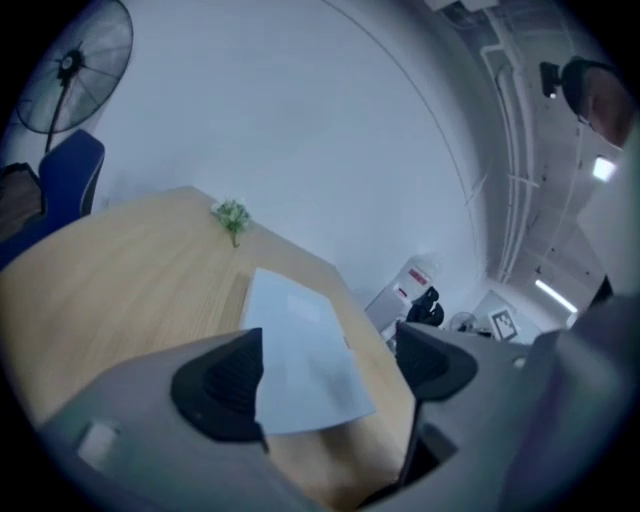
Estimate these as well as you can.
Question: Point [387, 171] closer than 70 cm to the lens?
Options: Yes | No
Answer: No

